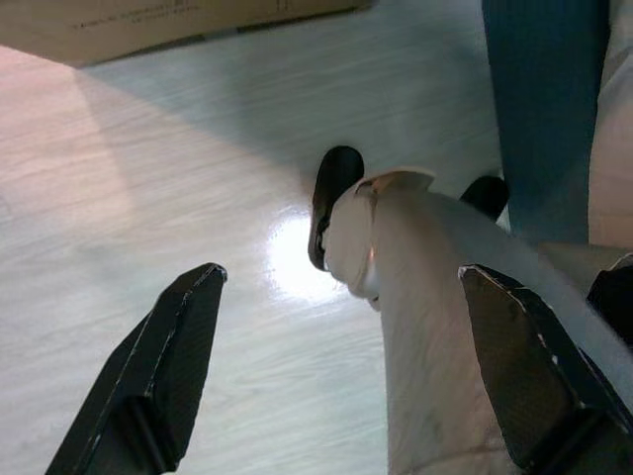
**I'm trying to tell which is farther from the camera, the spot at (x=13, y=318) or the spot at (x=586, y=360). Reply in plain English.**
It would be the spot at (x=13, y=318).

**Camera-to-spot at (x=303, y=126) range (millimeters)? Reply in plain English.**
I'd estimate 589 mm.

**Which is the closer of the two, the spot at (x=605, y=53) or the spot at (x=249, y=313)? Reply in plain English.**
That would be the spot at (x=605, y=53).

